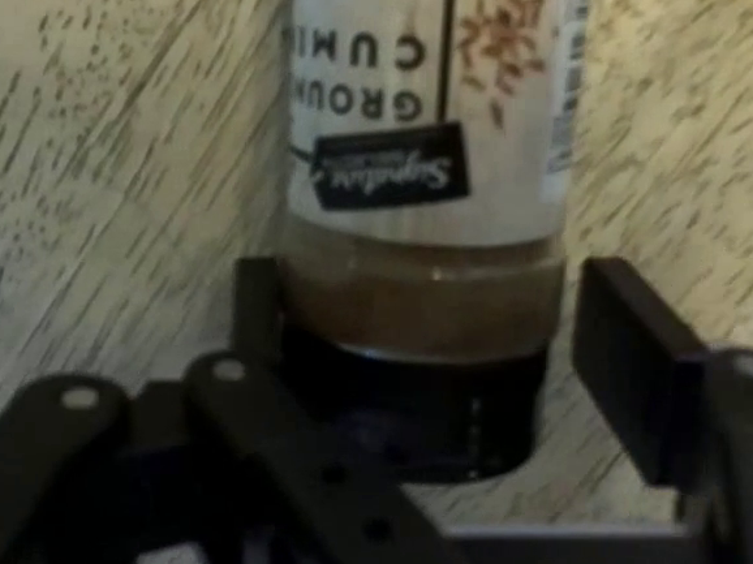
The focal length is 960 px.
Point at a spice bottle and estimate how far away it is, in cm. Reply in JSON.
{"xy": [437, 64], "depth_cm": 13.2}
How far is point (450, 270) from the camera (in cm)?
13.9
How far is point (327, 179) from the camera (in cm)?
14.4
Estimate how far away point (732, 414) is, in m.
0.109
